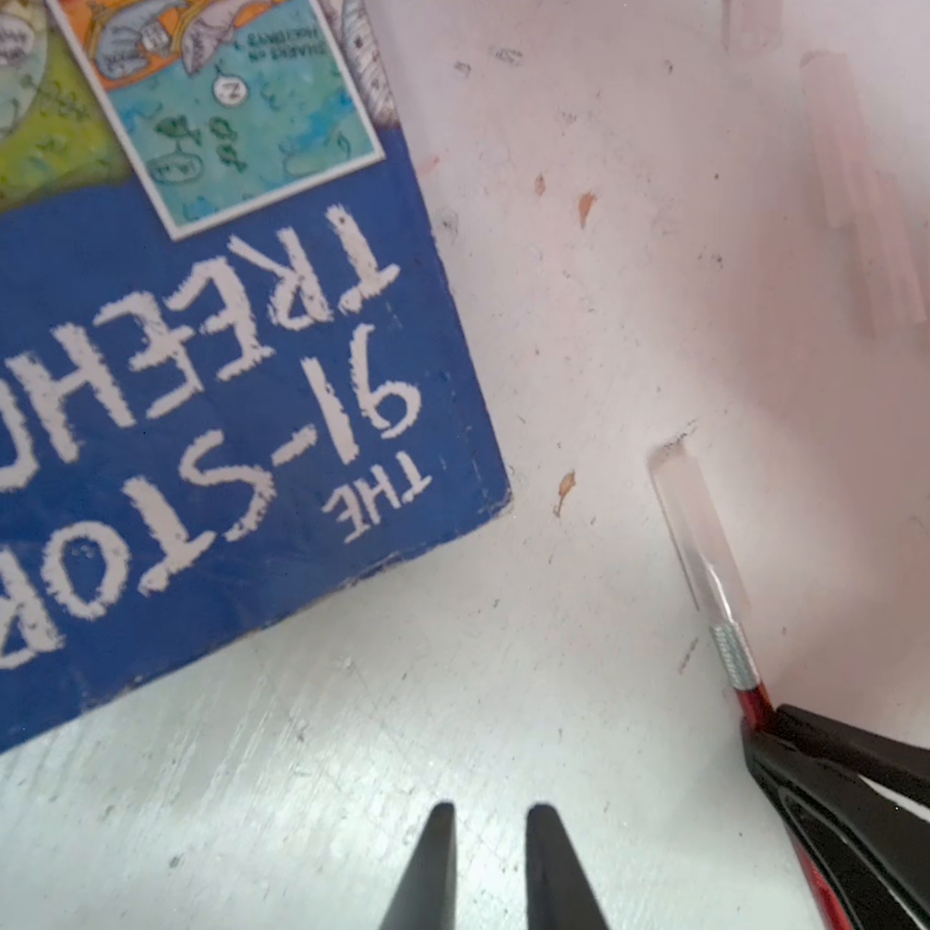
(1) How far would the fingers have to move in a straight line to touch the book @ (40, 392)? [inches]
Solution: 4
